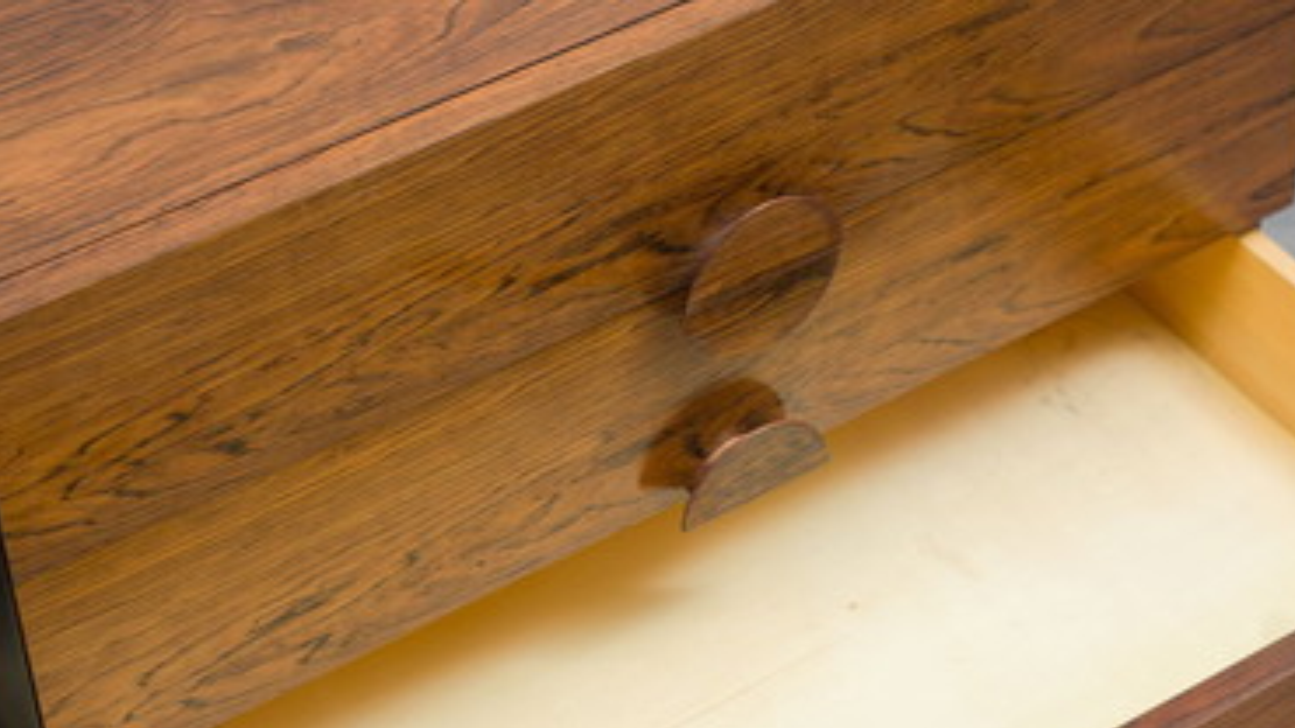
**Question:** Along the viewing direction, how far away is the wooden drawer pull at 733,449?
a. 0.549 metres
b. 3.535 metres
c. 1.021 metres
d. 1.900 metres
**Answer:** d.

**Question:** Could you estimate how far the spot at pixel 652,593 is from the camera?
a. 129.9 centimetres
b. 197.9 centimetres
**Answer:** b.

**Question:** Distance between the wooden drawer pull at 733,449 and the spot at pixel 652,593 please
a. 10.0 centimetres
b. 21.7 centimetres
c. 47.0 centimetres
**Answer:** a.

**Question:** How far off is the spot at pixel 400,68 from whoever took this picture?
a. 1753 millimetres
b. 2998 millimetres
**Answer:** a.

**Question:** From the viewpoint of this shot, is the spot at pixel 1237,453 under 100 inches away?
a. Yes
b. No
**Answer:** a.

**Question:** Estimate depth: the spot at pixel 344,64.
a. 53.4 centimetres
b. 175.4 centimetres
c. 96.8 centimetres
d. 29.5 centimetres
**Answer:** b.

